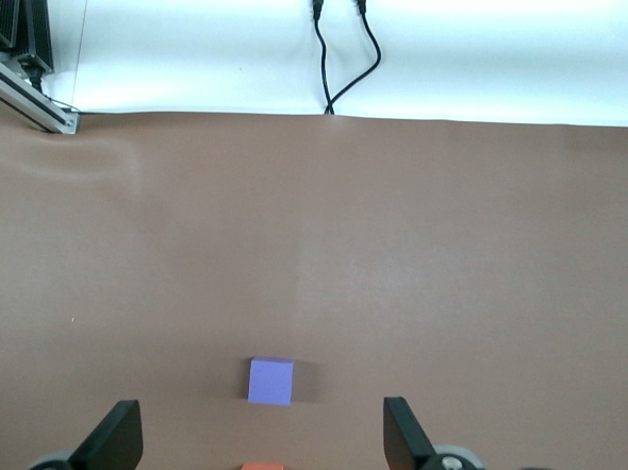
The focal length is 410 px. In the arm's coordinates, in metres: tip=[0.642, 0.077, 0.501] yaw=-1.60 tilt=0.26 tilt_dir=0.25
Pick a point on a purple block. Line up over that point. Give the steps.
Purple block: at (270, 381)
Where the gripper would land: (304, 335)
Gap right in the picture ≈ -0.047 m
Gap up in the picture ≈ -0.060 m
Picture right, in the arm's axes = (cos(yaw), sin(yaw)) = (cos(-1.60), sin(-1.60)) = (-0.029, -1.000)
Picture up, in the arm's axes = (-sin(yaw), cos(yaw)) = (1.000, -0.029)
Move = gap right × picture right + gap up × picture up = -0.047 × (-0.029, -1.000) + (-0.060) × (1.000, -0.029) = (-0.059, 0.049) m
New position = tip + move = (0.642, 0.077) + (-0.059, 0.049) = (0.583, 0.126) m
Length of the move = √((-0.059)² + 0.049²) = 0.077 m
Lined up to begin with (within 0.02 m)? 0.077 ≥ 0.02, so no
